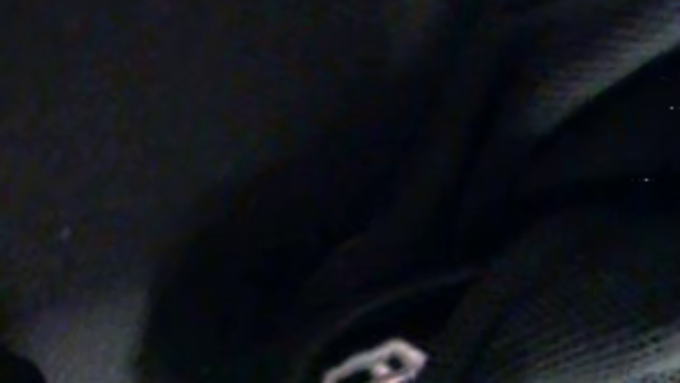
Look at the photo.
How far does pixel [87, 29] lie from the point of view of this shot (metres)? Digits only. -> 0.082
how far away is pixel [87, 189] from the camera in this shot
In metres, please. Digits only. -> 0.086
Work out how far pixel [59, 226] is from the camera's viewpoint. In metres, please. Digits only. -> 0.086
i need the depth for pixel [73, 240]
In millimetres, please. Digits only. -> 87
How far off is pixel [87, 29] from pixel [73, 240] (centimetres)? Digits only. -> 2.5
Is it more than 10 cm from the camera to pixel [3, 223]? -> no
